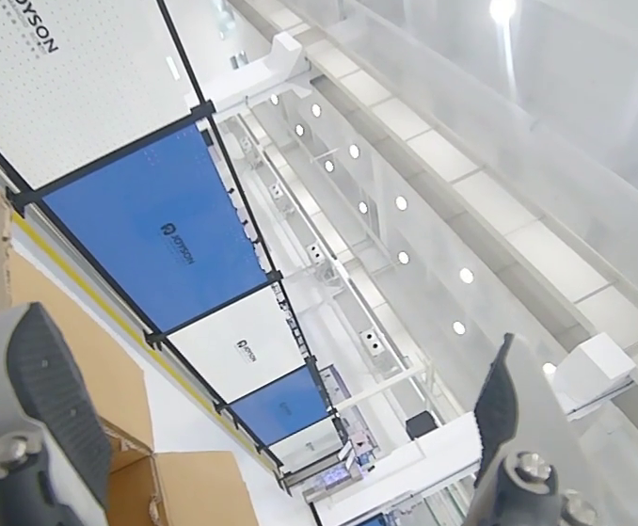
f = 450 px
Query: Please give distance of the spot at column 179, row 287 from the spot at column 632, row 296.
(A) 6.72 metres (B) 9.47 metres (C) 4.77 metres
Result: C
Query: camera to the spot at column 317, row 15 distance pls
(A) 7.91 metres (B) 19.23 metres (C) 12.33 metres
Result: A
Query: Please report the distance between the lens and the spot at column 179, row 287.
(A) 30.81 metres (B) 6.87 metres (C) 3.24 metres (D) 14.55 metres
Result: C
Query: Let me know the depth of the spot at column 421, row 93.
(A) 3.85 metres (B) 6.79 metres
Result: B
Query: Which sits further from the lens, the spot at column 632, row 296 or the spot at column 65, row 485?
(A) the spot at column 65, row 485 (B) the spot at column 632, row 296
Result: B
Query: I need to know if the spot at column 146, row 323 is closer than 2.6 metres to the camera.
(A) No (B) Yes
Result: A
